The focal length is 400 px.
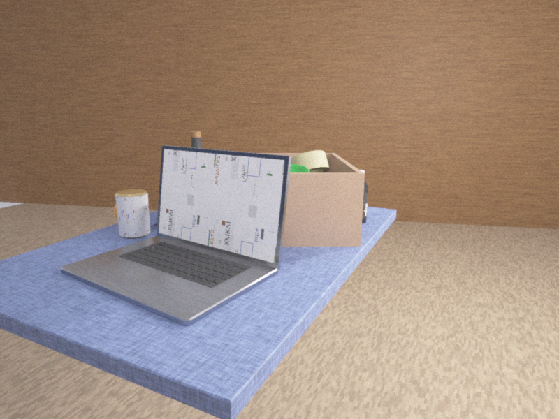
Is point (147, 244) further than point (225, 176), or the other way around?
point (147, 244)

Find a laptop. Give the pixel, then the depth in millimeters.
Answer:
(200, 235), 876 millimeters

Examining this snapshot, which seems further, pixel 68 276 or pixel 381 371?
pixel 381 371

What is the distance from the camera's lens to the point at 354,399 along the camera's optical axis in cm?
169.3

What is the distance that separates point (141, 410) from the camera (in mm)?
1632

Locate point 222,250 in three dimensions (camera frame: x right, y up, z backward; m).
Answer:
(-0.120, -0.086, -0.844)

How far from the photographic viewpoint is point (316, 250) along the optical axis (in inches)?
35.38

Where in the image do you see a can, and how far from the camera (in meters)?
(133,213), 0.954 meters

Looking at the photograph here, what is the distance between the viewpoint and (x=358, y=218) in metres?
0.908

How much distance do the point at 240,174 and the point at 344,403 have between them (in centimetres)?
128.3

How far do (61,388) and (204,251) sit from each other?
4.551 feet

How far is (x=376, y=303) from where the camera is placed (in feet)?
8.263

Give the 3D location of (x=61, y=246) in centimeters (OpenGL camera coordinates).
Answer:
(-50.0, -8.6, -91.6)

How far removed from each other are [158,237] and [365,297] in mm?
1928

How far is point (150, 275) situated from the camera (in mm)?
735

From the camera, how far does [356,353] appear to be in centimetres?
200.8

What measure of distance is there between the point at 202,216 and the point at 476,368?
167.9cm

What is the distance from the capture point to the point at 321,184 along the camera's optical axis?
0.885 m

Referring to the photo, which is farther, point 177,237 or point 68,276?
point 177,237
